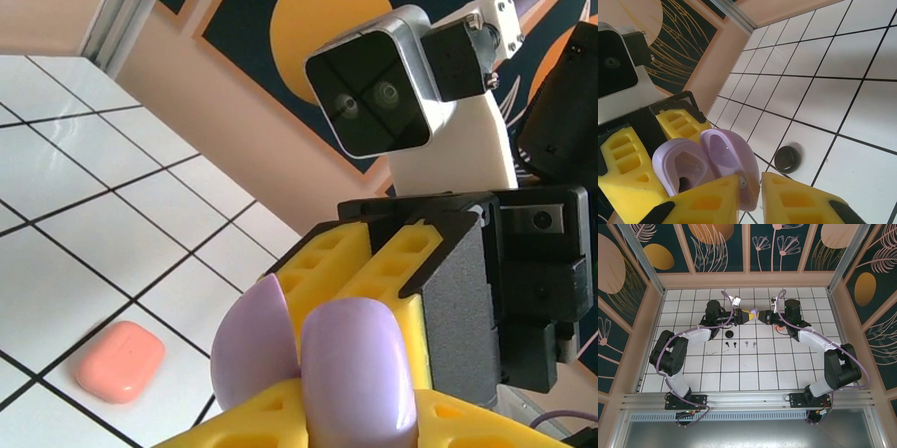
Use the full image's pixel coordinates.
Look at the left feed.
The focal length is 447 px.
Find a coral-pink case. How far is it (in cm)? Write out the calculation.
Location: (117, 360)
Opposite edges: (97, 395), (147, 330)
Size in pixels = √((147 − 97)² + (395 − 330)²) = 82 px
Physical size ≈ 5.5 cm
Depth = focal length × physical size / size in pixels = 447 × 5.5 / 82 = 30.0 cm
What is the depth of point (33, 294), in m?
0.313
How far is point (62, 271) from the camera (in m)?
0.341
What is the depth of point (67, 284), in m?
0.336
